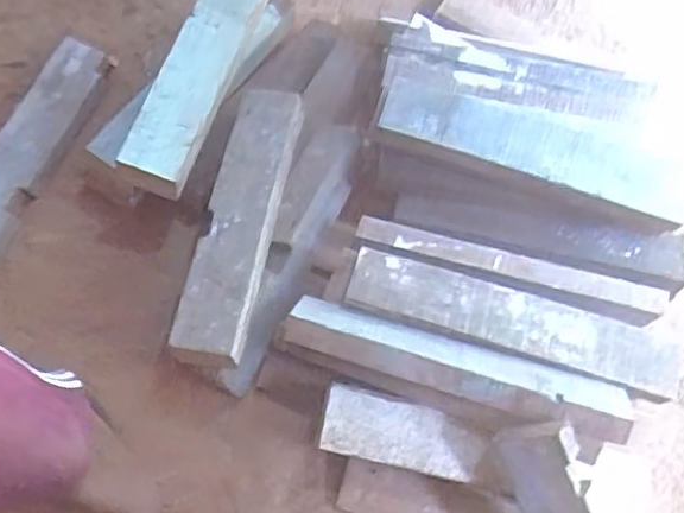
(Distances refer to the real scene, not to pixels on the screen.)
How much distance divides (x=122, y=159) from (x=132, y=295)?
262 millimetres

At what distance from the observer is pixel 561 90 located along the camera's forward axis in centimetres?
136.3

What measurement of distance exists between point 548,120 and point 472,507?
700mm

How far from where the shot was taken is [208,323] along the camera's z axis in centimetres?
108.6

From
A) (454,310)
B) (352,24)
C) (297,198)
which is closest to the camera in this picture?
(454,310)

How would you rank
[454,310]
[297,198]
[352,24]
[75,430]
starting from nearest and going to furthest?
[75,430] < [454,310] < [297,198] < [352,24]

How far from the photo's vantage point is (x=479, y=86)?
1374 millimetres

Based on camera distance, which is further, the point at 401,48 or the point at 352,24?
the point at 352,24

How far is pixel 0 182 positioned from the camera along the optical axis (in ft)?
4.135

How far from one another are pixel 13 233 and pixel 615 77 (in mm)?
1215

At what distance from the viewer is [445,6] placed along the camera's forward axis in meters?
1.640

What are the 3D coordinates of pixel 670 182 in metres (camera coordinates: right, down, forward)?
(0.616, -0.140, 1.340)

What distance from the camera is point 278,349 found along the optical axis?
3.854 feet

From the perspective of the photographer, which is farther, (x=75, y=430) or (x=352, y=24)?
(x=352, y=24)

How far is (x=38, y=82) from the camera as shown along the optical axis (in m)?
1.349

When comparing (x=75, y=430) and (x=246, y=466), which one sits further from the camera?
(x=246, y=466)

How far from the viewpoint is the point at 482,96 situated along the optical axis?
138.4cm

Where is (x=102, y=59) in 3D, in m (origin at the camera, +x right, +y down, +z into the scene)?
(-0.513, -0.421, 1.420)

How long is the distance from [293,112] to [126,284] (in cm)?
45.0

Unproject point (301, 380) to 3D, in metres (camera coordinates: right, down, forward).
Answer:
(-0.074, 0.220, 1.198)

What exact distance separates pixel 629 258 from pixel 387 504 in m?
0.633

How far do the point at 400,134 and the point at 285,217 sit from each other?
257 millimetres

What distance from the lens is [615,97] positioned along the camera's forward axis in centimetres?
138.2
